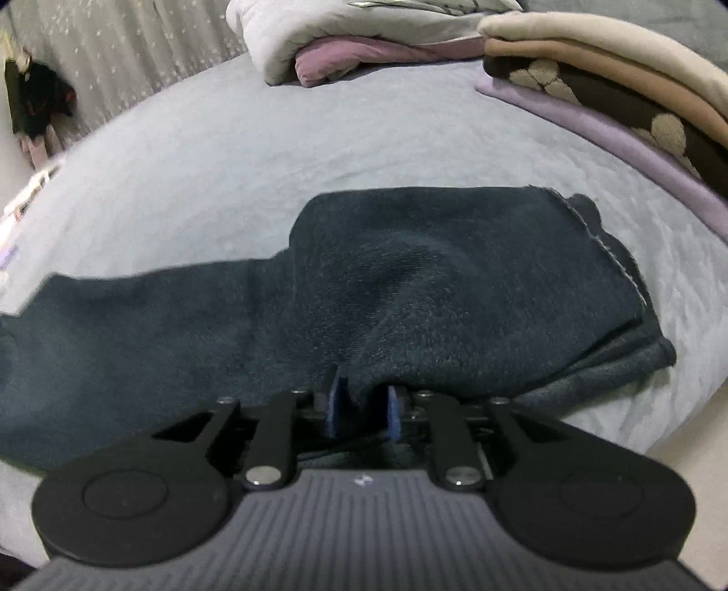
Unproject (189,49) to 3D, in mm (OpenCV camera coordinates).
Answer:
(-1255, -1758, 1670)

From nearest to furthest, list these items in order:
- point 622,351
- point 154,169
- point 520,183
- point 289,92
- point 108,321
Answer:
point 622,351, point 108,321, point 520,183, point 154,169, point 289,92

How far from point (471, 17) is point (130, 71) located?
248.0 cm

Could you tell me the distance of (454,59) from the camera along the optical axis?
532mm

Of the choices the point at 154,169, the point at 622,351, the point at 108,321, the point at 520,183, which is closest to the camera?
the point at 622,351

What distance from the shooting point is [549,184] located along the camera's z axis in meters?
0.25

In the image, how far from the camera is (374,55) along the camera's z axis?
50.5cm

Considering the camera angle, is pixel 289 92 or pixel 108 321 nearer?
pixel 108 321

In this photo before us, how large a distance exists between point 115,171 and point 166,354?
60.8 centimetres

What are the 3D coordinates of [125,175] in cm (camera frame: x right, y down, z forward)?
(-44.7, -22.7, 48.4)

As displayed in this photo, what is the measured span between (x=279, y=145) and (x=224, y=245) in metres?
0.18

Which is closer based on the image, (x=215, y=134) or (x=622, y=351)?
(x=622, y=351)

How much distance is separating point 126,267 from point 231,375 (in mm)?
239

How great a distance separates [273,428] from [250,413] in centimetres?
1.3

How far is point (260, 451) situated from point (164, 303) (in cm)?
18.0

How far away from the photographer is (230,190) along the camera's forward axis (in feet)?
1.10

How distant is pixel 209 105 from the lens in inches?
25.24

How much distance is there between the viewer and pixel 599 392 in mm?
128

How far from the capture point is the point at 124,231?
344mm

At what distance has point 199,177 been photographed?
14.88 inches

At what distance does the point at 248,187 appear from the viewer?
331 millimetres

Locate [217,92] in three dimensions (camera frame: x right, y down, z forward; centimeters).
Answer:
(-39.3, -54.0, 71.1)

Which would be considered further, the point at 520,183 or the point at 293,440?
the point at 520,183
